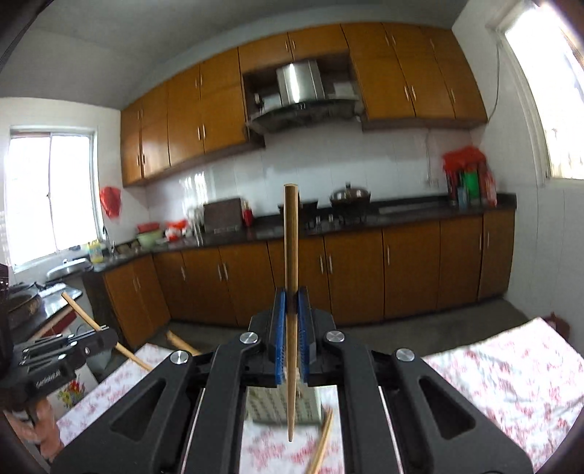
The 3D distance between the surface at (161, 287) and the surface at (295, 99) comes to 2.03 m.
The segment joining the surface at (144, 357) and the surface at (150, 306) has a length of 1.47 m.
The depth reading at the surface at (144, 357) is 0.51 m.
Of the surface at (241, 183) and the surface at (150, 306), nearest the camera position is the surface at (150, 306).
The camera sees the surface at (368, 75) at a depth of 1.32 m.
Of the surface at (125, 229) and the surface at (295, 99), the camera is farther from the surface at (125, 229).
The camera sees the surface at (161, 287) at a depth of 1.86 m.
